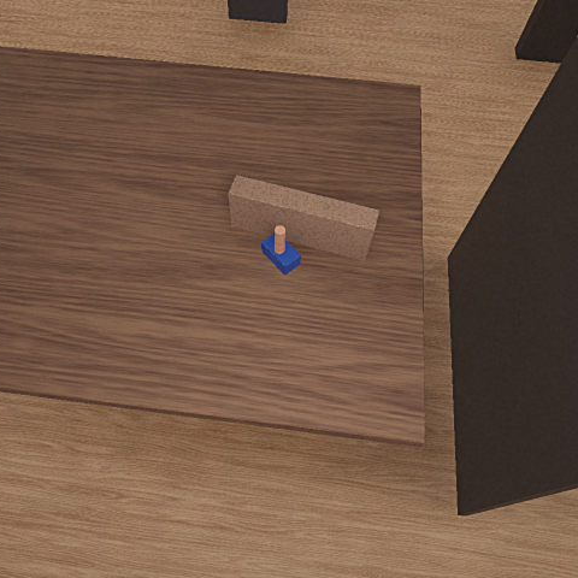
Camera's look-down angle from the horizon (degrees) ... 62 deg
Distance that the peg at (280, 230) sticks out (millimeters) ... 58 mm
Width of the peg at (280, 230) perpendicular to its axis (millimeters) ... 17 mm
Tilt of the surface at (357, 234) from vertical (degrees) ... 0 deg
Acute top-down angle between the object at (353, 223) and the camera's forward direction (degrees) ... 78 deg
